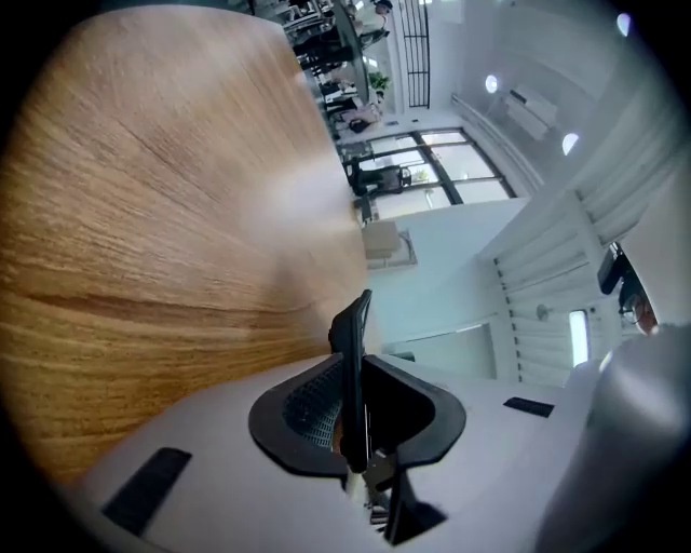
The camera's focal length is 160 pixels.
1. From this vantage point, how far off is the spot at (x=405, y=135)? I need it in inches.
approximately 140 in
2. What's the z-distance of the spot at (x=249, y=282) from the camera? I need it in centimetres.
approximately 10 cm
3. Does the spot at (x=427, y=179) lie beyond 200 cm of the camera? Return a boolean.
true
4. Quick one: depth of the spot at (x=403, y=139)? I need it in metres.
approximately 3.57 m
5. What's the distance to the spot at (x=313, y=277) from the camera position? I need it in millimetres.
approximately 203 mm
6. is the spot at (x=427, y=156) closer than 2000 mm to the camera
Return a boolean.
false
